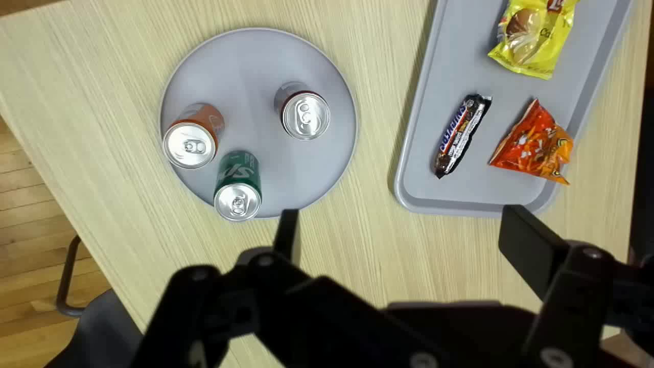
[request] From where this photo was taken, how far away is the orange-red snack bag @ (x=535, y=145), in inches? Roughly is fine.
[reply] 22 inches.
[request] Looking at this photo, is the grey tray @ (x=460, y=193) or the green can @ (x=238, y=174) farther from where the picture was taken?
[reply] The grey tray.
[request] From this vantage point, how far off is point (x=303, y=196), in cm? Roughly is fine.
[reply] 56 centimetres.
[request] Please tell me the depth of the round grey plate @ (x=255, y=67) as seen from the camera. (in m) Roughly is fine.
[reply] 0.49 metres.
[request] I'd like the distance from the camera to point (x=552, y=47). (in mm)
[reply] 517 millimetres.
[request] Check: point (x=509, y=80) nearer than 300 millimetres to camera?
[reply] No.
